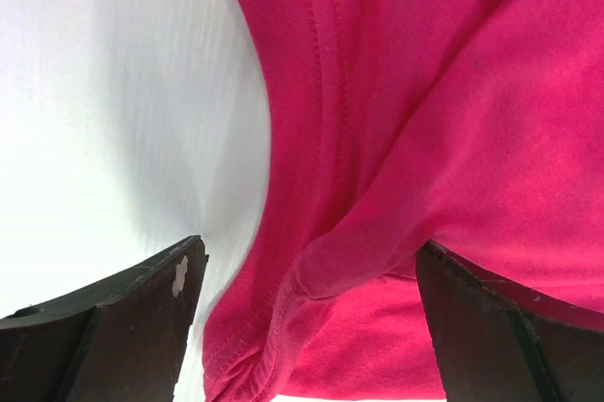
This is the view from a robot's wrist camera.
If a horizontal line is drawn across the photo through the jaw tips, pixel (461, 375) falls below it.
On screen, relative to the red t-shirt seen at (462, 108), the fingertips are lower.
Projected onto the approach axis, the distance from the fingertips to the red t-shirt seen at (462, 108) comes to 0.021 m.
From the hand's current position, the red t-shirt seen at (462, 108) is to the right.
